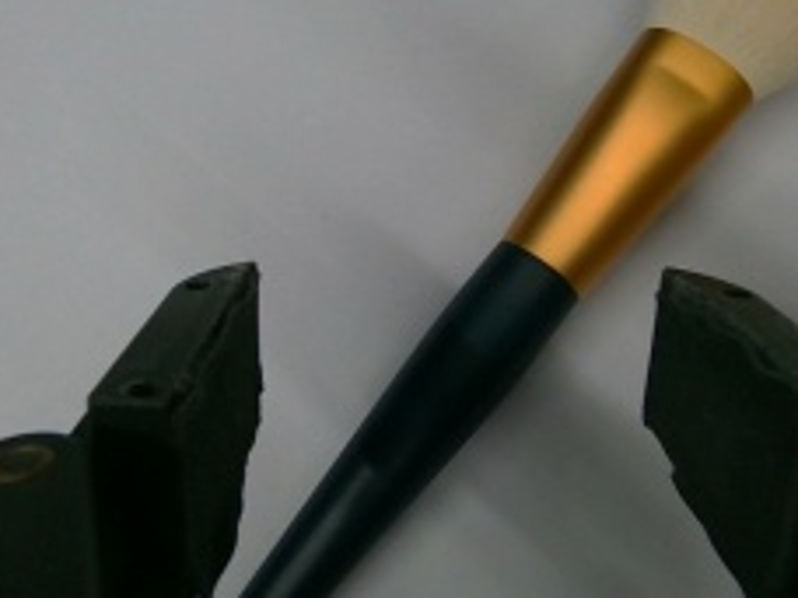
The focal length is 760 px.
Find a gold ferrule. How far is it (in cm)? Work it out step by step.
Location: (666, 106)
Opposite edges: (551, 263), (708, 53)
Size in the image = sqrt((708 - 551)^2 + (263 - 53)^2) = 262 px
True size: about 4.4 cm
Distance from the camera = focal length * true size / size in the image = 760 * 4.4 / 262 = 12.8 cm
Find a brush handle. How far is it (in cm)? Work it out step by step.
Location: (491, 330)
Opposite edges: (343, 454), (406, 504)
Size in the image = sqrt((406 - 343)^2 + (504 - 454)^2) = 80 px
True size: about 1.3 cm
Distance from the camera = focal length * true size / size in the image = 760 * 1.3 / 80 = 12.3 cm
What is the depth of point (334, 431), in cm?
13.8
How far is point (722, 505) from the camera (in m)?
0.082
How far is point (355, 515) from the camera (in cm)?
12.4
